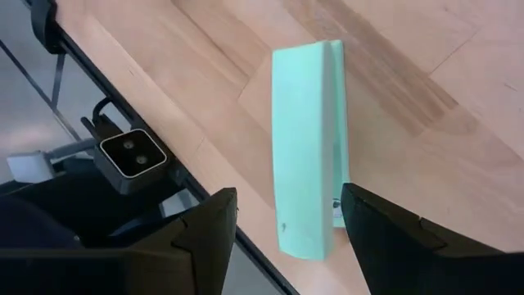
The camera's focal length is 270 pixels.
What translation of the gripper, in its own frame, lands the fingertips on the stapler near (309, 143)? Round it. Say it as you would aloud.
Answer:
right by one centimetre, then up by one centimetre, then forward by three centimetres
